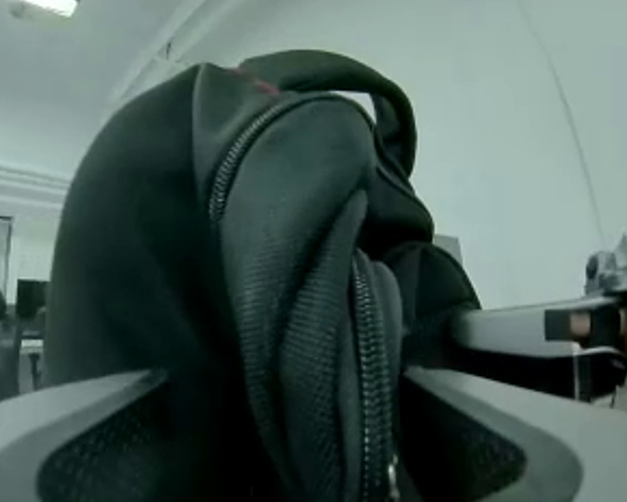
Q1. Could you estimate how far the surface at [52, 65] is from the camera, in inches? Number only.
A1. 77

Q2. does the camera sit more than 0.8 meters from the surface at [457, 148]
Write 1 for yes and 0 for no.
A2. 1

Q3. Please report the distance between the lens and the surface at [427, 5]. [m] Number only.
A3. 1.11

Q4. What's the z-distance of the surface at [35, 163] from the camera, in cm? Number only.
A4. 205

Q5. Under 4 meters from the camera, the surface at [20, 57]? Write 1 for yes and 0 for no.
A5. 1

